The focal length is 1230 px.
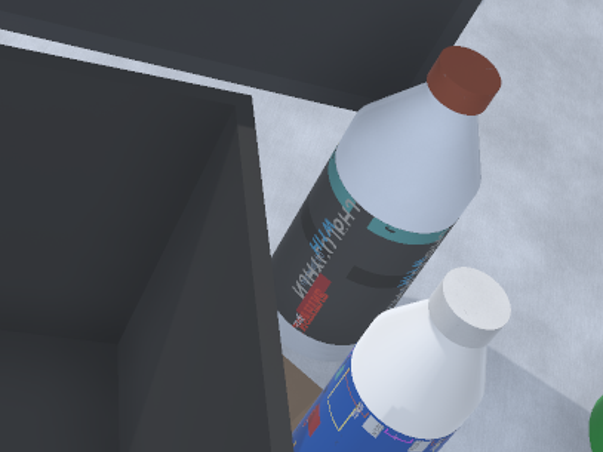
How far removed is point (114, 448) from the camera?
557 millimetres

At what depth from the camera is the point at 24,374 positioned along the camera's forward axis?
563 mm

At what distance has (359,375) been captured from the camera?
514mm

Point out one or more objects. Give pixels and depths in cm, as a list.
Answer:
- bottle [396,402]: 50.0 cm

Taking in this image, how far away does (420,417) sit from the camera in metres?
0.501

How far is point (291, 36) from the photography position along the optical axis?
56.5 cm

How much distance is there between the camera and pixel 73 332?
581 millimetres

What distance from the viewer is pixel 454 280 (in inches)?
19.24

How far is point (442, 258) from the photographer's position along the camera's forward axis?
0.720 metres
